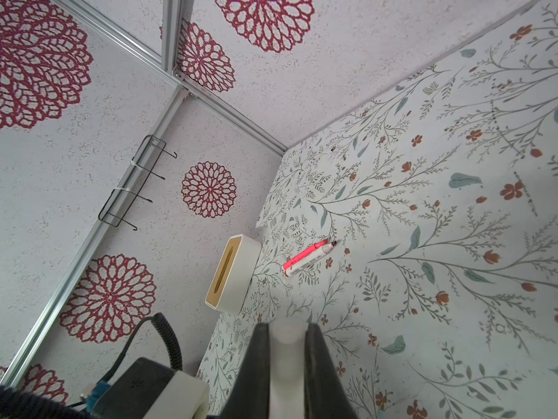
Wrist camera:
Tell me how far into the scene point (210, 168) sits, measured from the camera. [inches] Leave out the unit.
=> 30.2
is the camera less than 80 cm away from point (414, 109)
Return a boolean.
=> true
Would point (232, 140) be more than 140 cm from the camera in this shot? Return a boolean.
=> false
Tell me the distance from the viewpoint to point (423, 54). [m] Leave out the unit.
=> 0.391
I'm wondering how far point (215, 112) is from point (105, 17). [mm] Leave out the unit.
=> 346
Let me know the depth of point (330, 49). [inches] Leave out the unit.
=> 18.0
